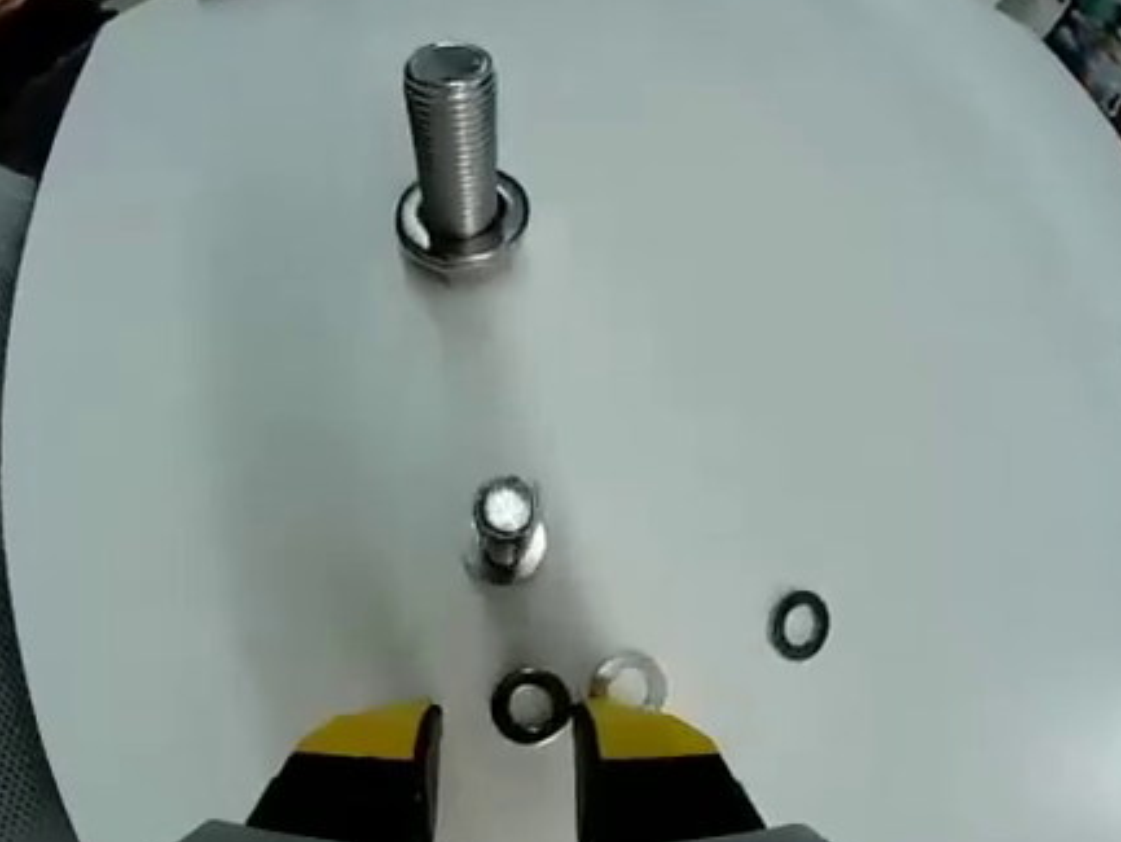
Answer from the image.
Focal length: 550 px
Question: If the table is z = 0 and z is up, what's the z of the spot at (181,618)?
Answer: Relative to the table, the height of the spot at (181,618) is 0.000 m.

